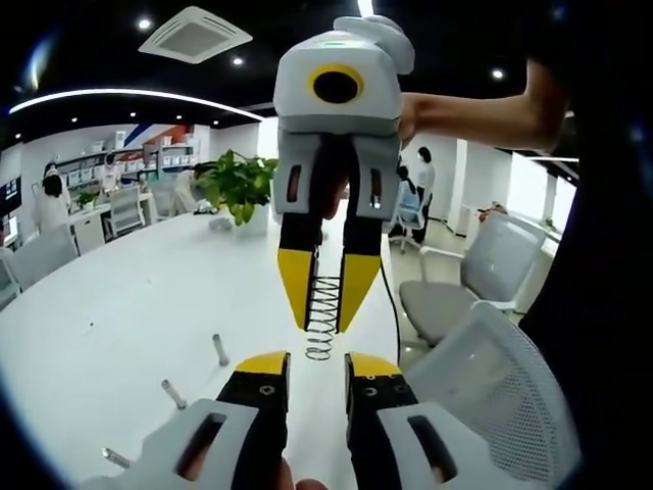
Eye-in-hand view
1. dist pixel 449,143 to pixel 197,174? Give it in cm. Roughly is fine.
560
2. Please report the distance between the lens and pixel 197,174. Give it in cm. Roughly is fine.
142
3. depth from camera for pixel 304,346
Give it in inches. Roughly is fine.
13
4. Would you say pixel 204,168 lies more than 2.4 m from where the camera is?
No.
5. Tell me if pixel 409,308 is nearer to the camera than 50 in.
Yes.
